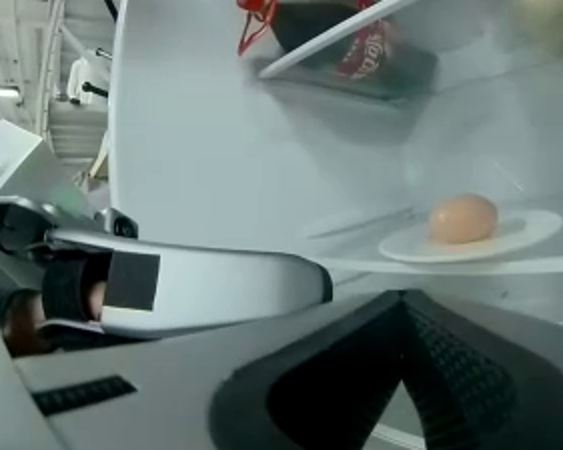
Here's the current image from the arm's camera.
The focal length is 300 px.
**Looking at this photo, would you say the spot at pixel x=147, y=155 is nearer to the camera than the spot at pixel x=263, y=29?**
No

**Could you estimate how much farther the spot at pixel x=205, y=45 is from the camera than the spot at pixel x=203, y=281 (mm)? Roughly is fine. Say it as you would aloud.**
One hundred seventy-four millimetres

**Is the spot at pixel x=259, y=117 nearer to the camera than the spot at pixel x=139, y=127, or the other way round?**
The spot at pixel x=139, y=127

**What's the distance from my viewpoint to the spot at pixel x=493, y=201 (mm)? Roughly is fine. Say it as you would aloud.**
Three hundred sixty-nine millimetres

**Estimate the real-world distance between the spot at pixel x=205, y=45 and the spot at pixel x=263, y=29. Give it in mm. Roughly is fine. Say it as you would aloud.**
Eighty-two millimetres

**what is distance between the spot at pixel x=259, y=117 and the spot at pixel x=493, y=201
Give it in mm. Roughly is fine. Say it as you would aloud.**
Three hundred forty-five millimetres

